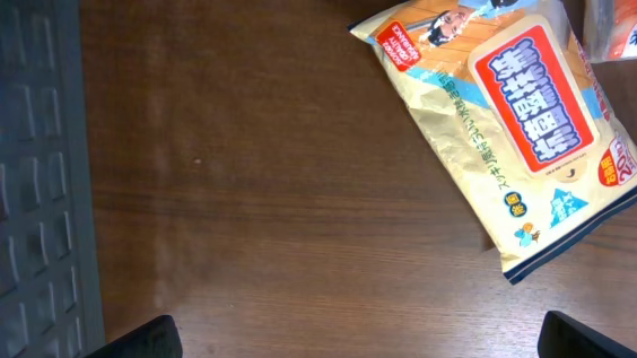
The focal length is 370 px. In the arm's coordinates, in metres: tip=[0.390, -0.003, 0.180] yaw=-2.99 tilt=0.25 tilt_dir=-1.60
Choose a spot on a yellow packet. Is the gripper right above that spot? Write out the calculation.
Yellow packet: at (482, 60)
Where the gripper would land: (350, 196)
Error right in the picture: about 0.084 m
Error up in the picture: about 0.094 m
Picture right, in the arm's axes = (cos(yaw), sin(yaw)) = (cos(-2.99), sin(-2.99)) = (-0.989, -0.151)
Picture up, in the arm's axes = (-sin(yaw), cos(yaw)) = (0.151, -0.989)
Move = error right * picture right + error up * picture up = 0.084 * (-0.989, -0.151) + 0.094 * (0.151, -0.989) = (-0.069, -0.106) m
New position = tip + move = (0.390, -0.003) + (-0.069, -0.106) = (0.321, -0.109) m
Length of the move = sqrt((-0.069)^2 + (-0.106)^2) = 0.126 m
Lined up (within 0.02 m)? 0.126 >= 0.02, so no
